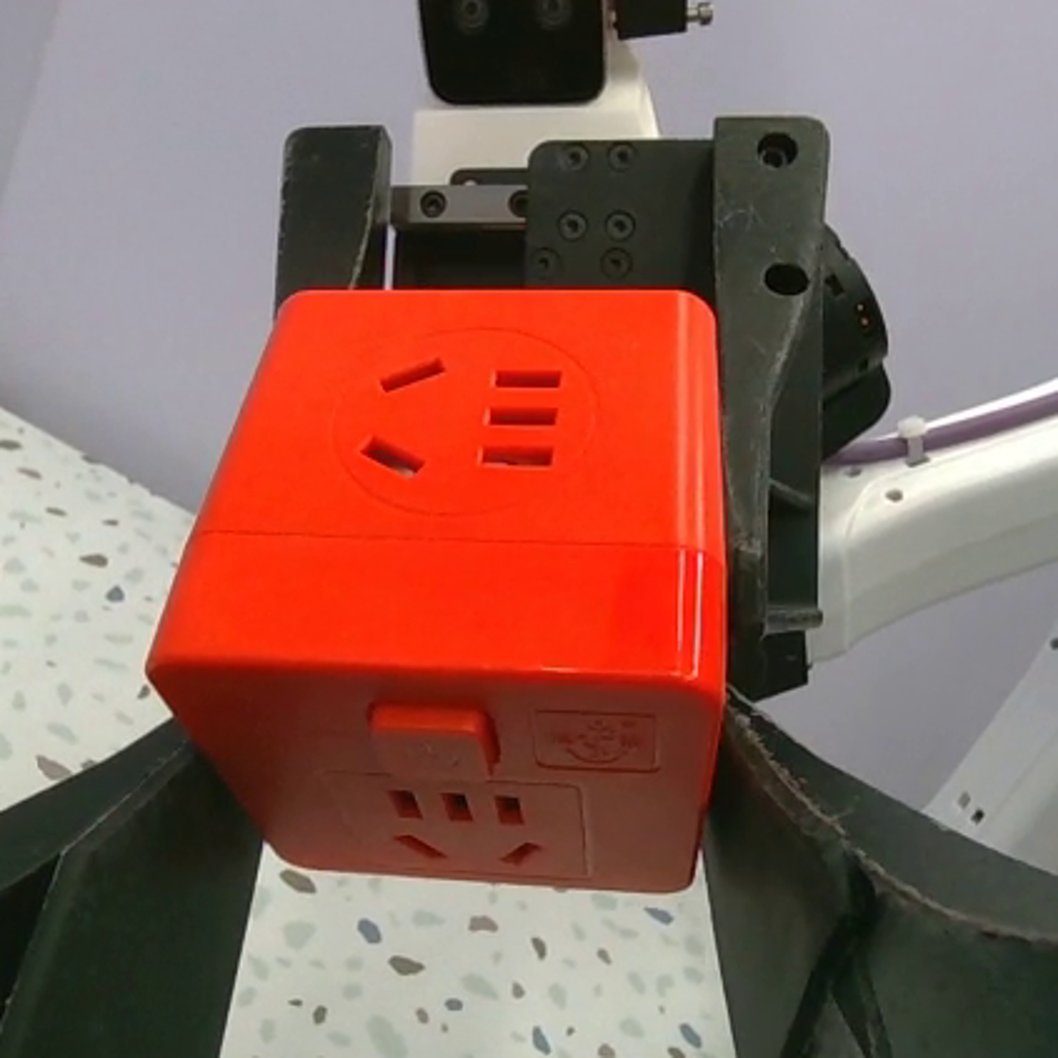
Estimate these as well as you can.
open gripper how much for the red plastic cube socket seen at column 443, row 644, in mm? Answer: 56 millimetres
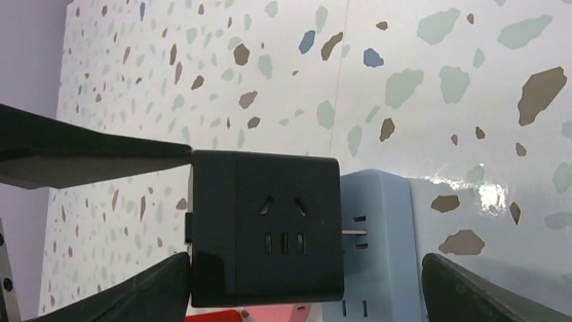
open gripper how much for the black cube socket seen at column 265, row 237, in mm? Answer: 57 millimetres
